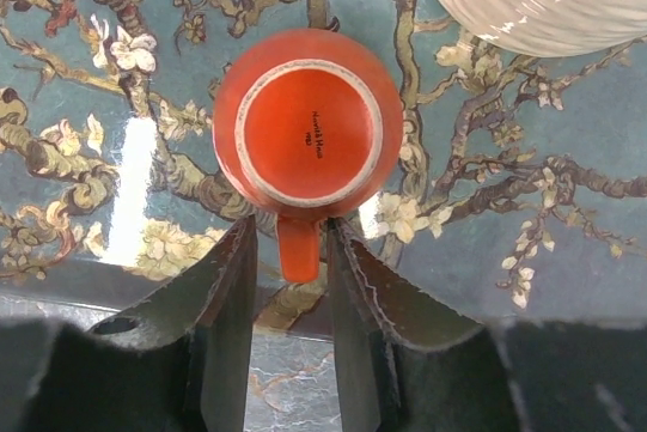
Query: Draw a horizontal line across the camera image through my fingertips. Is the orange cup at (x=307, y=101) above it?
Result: Yes.
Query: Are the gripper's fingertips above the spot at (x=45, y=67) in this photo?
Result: No.
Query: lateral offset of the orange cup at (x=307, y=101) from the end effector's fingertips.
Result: Taken left-right from the claw, the orange cup is located 0.2 inches to the right.
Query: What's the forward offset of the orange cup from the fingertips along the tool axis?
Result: The orange cup lies ahead of the gripper tips, along the gripper axis, by 0.5 inches.
